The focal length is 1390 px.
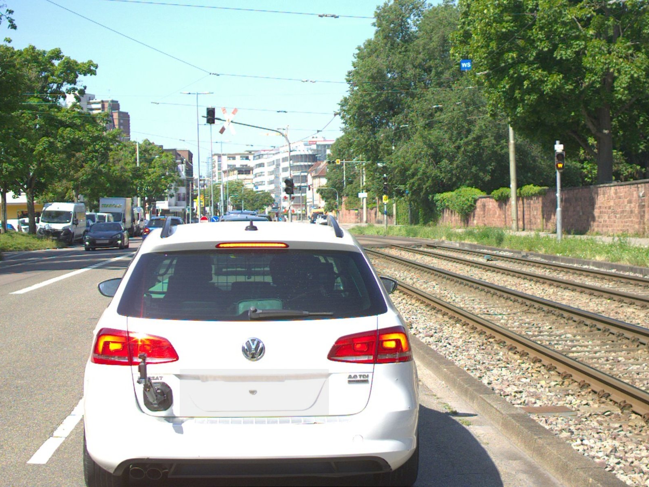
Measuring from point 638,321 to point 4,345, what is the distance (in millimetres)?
8019

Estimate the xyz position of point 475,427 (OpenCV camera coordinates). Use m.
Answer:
(1.06, 1.29, 9.78)

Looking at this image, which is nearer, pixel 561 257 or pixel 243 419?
pixel 243 419

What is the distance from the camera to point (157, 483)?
6.17 meters

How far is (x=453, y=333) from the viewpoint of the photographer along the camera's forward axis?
16.5m

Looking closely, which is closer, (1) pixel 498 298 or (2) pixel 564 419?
(2) pixel 564 419

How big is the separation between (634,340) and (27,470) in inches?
364

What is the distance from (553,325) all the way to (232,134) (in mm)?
47100

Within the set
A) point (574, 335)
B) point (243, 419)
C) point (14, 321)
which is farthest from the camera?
point (14, 321)

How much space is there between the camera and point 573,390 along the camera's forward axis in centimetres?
1153

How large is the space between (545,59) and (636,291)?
36.3m

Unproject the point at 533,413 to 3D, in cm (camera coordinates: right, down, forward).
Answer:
(147, 119, 984)

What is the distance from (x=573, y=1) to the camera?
2418 inches

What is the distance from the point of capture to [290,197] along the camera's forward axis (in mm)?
64895

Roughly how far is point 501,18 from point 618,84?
680cm

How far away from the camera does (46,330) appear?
17.5m

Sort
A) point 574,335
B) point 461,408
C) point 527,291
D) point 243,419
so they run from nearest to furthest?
point 243,419 → point 461,408 → point 574,335 → point 527,291

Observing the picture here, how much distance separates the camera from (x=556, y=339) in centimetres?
1620

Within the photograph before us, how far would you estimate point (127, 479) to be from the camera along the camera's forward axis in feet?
19.9

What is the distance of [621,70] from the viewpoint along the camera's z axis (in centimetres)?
5194

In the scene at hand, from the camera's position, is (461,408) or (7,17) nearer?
(461,408)

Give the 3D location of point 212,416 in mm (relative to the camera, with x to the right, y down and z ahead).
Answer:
(-501, 768, 6226)

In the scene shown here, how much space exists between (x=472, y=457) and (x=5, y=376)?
18.7 feet
